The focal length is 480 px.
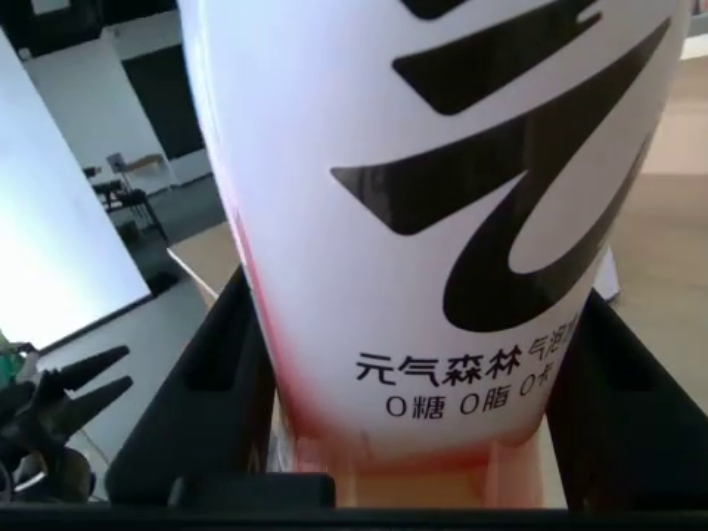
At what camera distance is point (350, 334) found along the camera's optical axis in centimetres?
6.8

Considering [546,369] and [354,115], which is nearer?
[354,115]

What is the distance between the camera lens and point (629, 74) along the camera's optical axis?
0.05m

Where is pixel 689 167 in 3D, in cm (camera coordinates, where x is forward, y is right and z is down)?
(55.4, 39.9, -11.7)

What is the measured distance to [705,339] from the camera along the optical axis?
0.33 m

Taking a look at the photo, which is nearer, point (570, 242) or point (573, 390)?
point (570, 242)

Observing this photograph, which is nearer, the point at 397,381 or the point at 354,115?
the point at 354,115

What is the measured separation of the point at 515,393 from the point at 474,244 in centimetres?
3.2

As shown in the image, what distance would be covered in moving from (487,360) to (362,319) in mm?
20

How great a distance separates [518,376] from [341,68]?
0.05 m

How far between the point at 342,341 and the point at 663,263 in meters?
0.46

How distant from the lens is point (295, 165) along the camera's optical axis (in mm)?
54

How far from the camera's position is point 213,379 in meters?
0.09

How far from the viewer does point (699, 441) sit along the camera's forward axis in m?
0.07

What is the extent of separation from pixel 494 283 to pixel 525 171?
0.02 m

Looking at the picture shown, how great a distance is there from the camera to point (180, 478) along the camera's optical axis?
0.07m

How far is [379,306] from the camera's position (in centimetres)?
6.4

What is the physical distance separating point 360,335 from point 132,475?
1.44 inches

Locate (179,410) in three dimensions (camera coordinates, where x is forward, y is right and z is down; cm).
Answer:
(7.6, -2.7, 2.3)

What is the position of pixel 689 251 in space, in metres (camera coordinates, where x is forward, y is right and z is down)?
(0.427, 0.307, -0.013)

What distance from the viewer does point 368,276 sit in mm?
61
